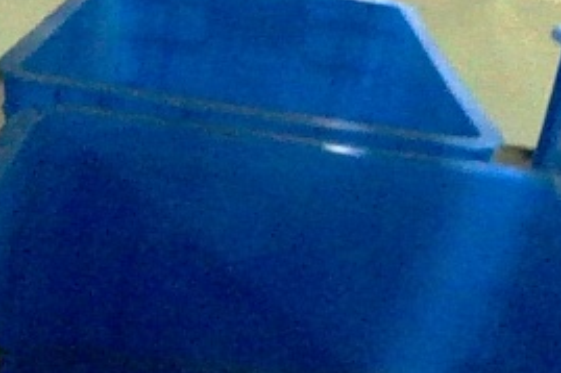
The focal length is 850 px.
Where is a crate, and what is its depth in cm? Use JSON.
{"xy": [153, 40], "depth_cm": 91.4}
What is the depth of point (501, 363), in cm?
52.0
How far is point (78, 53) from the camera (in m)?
0.712
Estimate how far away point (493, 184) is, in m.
0.498
